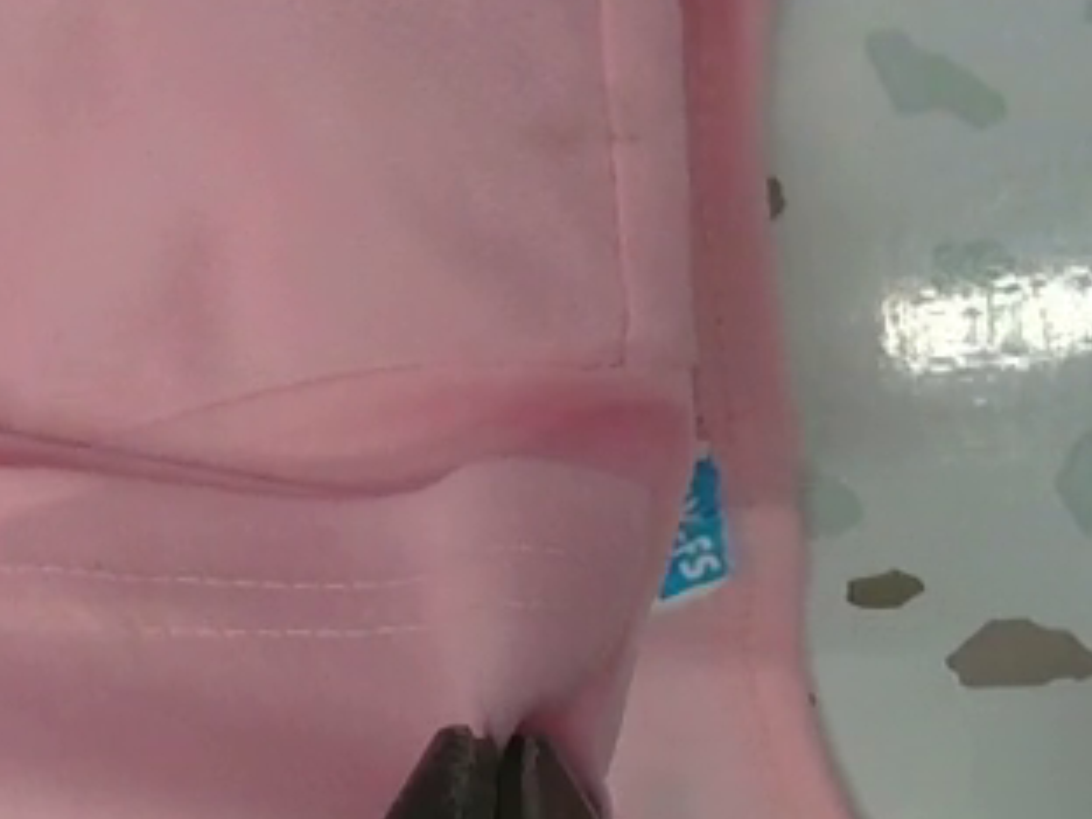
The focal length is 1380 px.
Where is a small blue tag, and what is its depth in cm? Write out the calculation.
Position in the image: (698, 533)
Edges: (691, 596), (722, 478)
Span in pixels = sqrt((722 - 691)^2 + (596 - 478)^2) = 122 px
True span ≈ 1.8 cm
Depth = focal length * true span / span in pixels = 1380 * 1.8 / 122 = 20.4 cm
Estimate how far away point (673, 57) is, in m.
0.163
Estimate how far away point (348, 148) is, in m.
0.173
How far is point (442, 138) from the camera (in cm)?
17.1
